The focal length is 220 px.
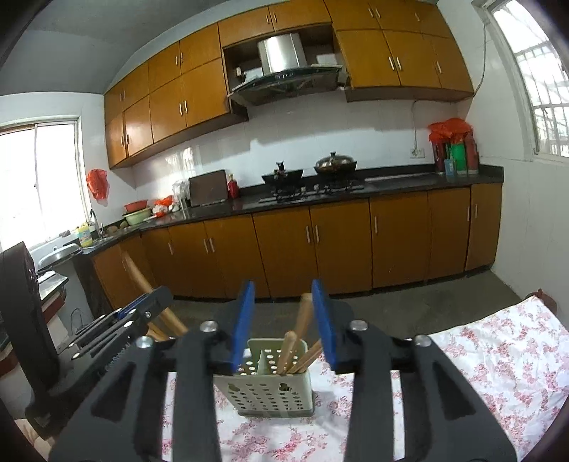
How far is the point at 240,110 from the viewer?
1.62m

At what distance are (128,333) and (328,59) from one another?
2.17 metres

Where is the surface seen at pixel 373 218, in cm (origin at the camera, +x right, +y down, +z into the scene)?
(57.3, -8.8, 129.6)

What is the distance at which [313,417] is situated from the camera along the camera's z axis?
9.96 inches

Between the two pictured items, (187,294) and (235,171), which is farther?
(235,171)

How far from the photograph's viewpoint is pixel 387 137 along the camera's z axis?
5.266 feet

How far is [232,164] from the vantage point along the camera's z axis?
76.42 inches

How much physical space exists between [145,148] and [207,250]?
1.19 m

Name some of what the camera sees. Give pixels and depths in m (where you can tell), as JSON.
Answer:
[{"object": "floral tablecloth", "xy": [498, 355]}, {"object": "handle", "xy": [302, 320]}, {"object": "holder", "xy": [274, 384], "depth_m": 0.222}]

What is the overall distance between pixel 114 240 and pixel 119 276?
0.996 ft

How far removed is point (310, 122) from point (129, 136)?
1.78 m

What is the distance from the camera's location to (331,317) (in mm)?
86

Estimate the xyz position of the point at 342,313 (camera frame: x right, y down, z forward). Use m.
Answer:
(0.026, 0.036, 0.089)

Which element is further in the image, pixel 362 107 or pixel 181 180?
pixel 181 180

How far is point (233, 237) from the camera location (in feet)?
4.97

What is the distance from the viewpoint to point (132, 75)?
142.7cm

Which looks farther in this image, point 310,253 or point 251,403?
point 310,253

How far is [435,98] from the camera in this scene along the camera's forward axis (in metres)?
1.33
